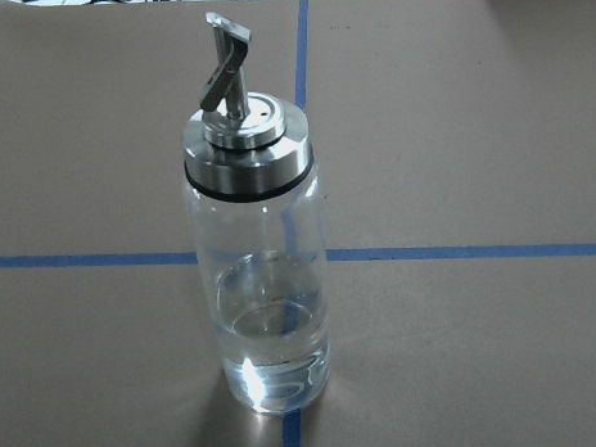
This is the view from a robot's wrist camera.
Quick one: depth of the spot at pixel <362, 13> (cm)? A rough figure will do. Don't use digits.
sixty-five centimetres
Quick one: depth of the spot at pixel <262, 320> (cm)? A rough figure will do. Don't use digits.
twenty-seven centimetres
Quick one: depth of the spot at pixel <135, 58> (cm)? A rough figure will do. Don't use digits.
sixty centimetres
Quick one: depth of the spot at pixel <37, 364> (cm)? A rough figure will do. Don't use digits.
thirty-five centimetres
Quick one: depth of the spot at pixel <203, 245> (cm)? A rough figure will do. Don't use digits.
twenty-five centimetres
Quick one: depth of the spot at pixel <583, 166> (cm)? A rough figure will do. Don't use digits.
forty-six centimetres
